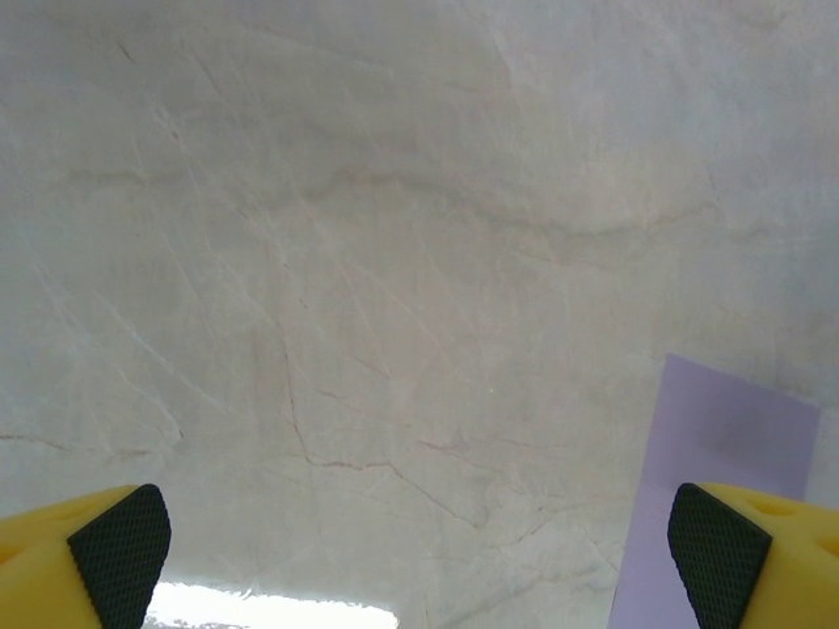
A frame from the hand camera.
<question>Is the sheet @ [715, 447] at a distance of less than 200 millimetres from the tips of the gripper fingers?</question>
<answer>no</answer>
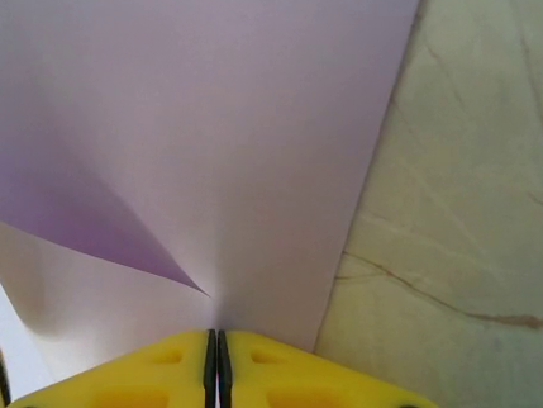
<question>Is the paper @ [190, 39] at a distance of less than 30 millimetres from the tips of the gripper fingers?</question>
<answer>no</answer>
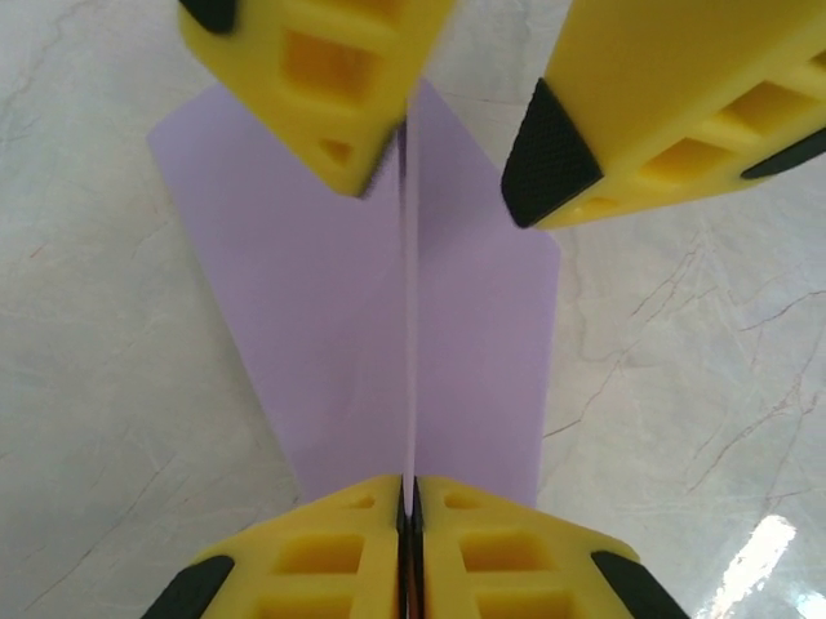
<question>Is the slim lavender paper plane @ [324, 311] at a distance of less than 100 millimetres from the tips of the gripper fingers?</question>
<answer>yes</answer>
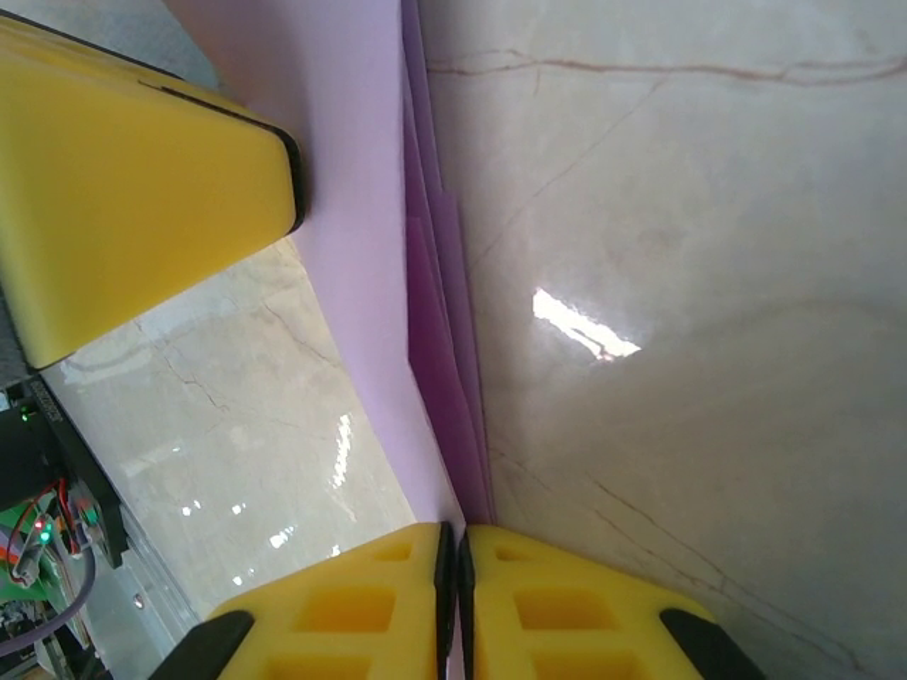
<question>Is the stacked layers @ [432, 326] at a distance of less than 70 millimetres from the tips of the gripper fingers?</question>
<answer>yes</answer>
